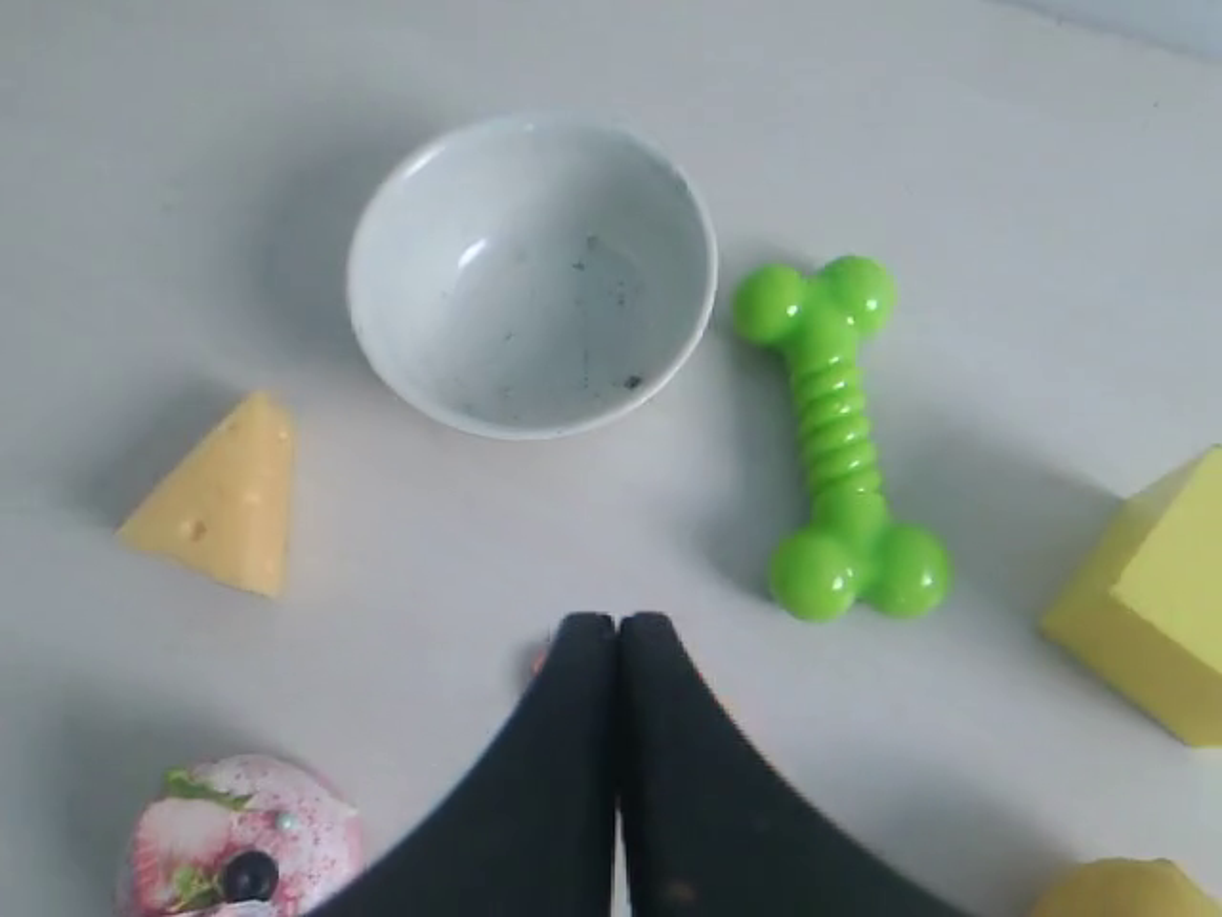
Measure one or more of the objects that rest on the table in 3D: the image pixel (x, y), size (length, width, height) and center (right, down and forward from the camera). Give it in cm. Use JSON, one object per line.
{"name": "yellow cheese wedge toy", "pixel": [222, 512], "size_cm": [6.4, 4.9, 3.4], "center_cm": [-12.8, 1.4, 33.7]}
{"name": "white bowl", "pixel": [541, 276], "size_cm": [12.0, 11.8, 5.8], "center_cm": [-2.7, -5.7, 34.4]}

